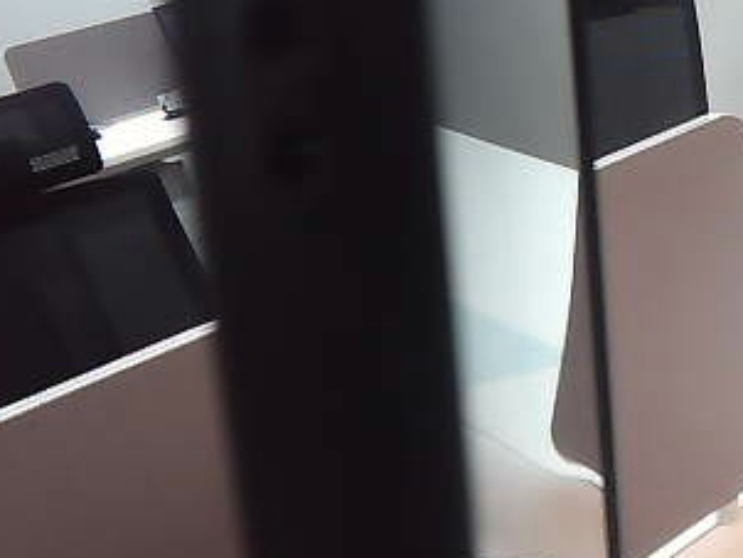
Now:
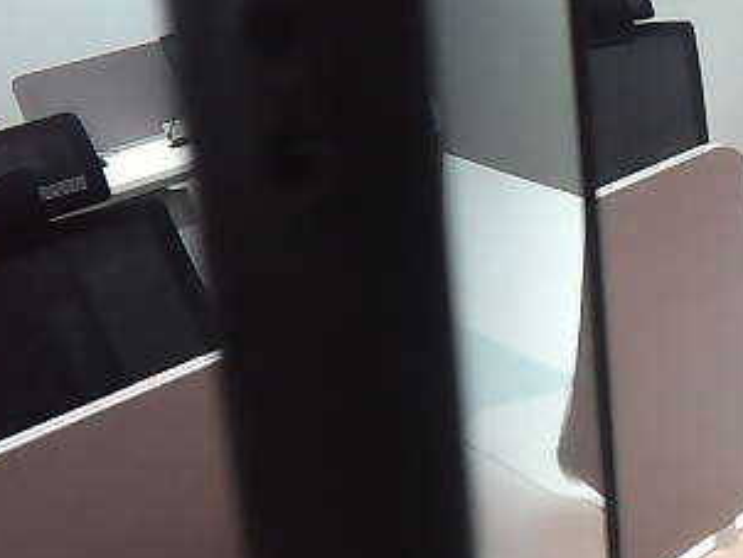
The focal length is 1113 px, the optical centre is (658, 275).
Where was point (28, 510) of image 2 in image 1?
[14, 487]
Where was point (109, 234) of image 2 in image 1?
[102, 206]
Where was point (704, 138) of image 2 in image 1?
[705, 109]
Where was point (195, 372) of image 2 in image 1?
[192, 343]
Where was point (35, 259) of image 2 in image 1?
[28, 231]
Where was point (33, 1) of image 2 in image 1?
out of view
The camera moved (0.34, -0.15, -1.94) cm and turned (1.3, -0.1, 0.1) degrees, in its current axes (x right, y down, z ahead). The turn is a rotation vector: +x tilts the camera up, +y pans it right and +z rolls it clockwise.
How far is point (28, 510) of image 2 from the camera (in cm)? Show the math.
Same point in image 1: (14, 487)
Lens distortion: small
Without the rotation = (14, 487) rotated by (-1.3, 0.1, -0.1) degrees = (14, 514)
Shift in x = 14 − 28 = -14 px
Pixels from centre = 14 − 658 = -644 px
Depth = (focal length × move right − pixels from centre × move ahead) ÷ shift = (1113 × 0.34 − (-644) × (-1.94)) ÷ (-14) = (378.42 − 1249.36) ÷ (-14) = -870.94 ÷ (-14) = 62.2 cm
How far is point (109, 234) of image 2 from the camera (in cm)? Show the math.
Same point in image 1: (102, 206)
Lens distortion: small
Without the rotation = (102, 206) rotated by (-1.3, 0.1, -0.1) degrees = (105, 232)
Shift in x = 105 − 109 = -4 px, too small to triangulate
Depth ≈ 205.9 cm
